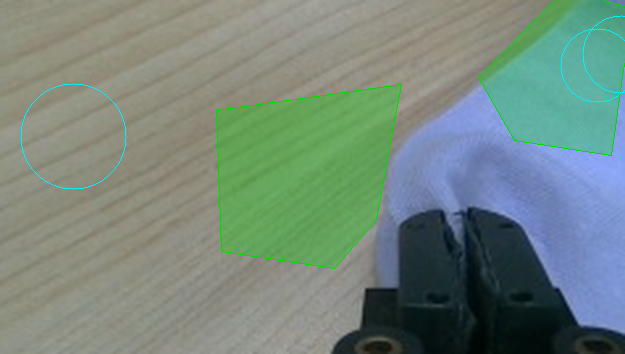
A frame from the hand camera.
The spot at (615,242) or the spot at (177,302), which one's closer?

spot at (615,242)

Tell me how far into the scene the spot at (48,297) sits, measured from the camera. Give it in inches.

5.9

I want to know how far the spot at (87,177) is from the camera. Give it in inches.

6.5

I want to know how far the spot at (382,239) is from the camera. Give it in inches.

5.8

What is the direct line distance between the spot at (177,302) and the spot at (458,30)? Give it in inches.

4.8

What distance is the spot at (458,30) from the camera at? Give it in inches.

7.4

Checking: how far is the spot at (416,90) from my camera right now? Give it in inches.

6.9

